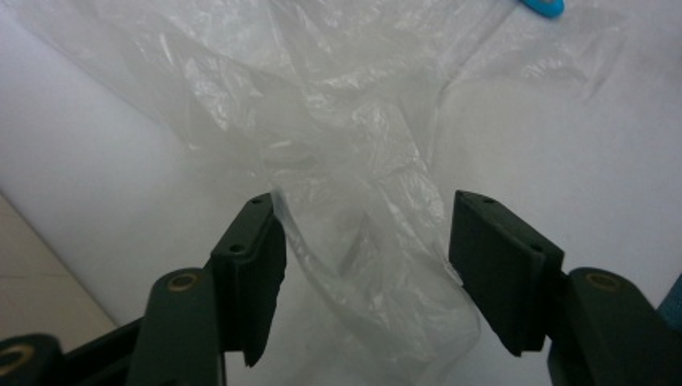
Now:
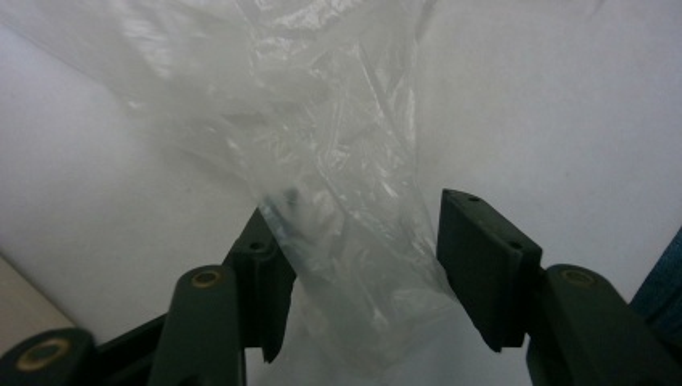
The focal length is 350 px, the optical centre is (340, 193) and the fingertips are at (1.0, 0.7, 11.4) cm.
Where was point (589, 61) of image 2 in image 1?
[587, 138]
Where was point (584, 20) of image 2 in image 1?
[582, 102]
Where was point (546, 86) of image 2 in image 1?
[549, 156]
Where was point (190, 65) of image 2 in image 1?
[246, 117]
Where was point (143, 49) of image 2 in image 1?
[209, 104]
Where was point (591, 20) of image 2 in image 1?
[588, 103]
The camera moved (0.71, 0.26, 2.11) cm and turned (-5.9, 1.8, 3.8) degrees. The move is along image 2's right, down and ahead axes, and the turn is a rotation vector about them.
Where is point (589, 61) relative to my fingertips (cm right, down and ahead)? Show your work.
In image 1: (587, 138)
Lens distortion: small
Corrected for the turn = (587, 138) rotated by (5.9, -1.8, -3.8) degrees = (571, 86)
Shift in y = 86 - 61 = 25 px
Pixels from centre = 86 - 193 = -107 px
Depth = (focal length * move down - pixels from centre * move ahead) / shift = (350 * 0.26 - (-107) * 2.11) / 25 = (91 - (-225.77)) / 25 = 316.77 / 25 = 12.7 cm
Right of the camera = (x - centre x) * depth / focal length = (589 - 340) * 12.7 / 350 = 9.0 cm
Down from the camera = (y - centre y) * depth / focal length = (61 - 193) * 12.7 / 350 = -4.8 cm
From the fingertips = (right, down, depth) - fingertips = (9.0, -4.8, 12.7) - (1.0, 0.7, 11.4) = (8.0, -5.5, 1.3) cm
Is that point where the fingertips would close? no
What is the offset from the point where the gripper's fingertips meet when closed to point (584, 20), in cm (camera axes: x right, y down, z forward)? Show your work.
In image 1: (582, 102)
Lens distortion: small
Corrected for the turn = (582, 102) rotated by (5.9, -1.8, -3.8) degrees = (566, 49)
Shift in y = 49 - 20 = 29 px
Pixels from centre = 49 - 193 = -144 px
Depth = (focal length * move down - pixels from centre * move ahead) / shift = (350 * 0.26 - (-144) * 2.11) / 29 = (91 - (-303.84)) / 29 = 394.84 / 29 = 13.6 cm
Right of the camera = (x - centre x) * depth / focal length = (584 - 340) * 13.6 / 350 = 9.5 cm
Down from the camera = (y - centre y) * depth / focal length = (20 - 193) * 13.6 / 350 = -6.7 cm
From the fingertips = (right, down, depth) - fingertips = (9.5, -6.7, 13.6) - (1.0, 0.7, 11.4) = (8.5, -7.4, 2.2) cm
Is that point where the fingertips would close? no
